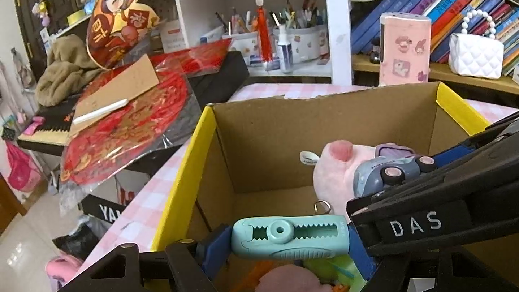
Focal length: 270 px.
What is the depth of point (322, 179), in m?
0.234
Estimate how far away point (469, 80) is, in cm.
44.4
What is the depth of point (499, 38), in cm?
41.4
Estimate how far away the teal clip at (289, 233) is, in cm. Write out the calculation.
True size ≈ 2.3 cm
Opposite edges: (289, 217), (290, 260)
Size in the image = sqrt((290 - 289)^2 + (260 - 217)^2) = 43 px
Depth = focal length * true size / size in the image = 270 * 2.3 / 43 = 14.4 cm
